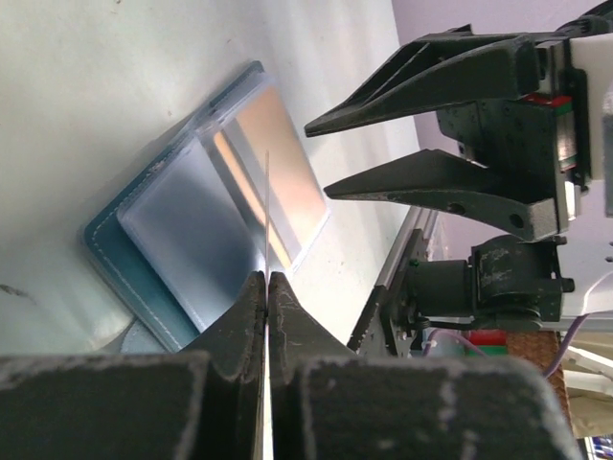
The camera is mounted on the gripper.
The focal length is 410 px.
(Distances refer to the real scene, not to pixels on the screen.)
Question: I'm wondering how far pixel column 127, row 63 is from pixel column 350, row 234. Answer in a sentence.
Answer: It's about 23.2 cm.

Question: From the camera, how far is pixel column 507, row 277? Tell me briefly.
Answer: Around 40.1 cm.

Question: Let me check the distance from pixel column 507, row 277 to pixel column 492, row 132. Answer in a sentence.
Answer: I get 23.4 cm.

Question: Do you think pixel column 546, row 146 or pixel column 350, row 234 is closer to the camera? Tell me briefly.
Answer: pixel column 546, row 146

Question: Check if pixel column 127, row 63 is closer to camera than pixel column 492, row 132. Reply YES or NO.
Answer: YES.

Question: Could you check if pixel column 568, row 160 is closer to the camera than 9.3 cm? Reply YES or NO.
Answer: NO.

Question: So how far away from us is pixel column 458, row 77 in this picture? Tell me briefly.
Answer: Close to 17.7 cm.

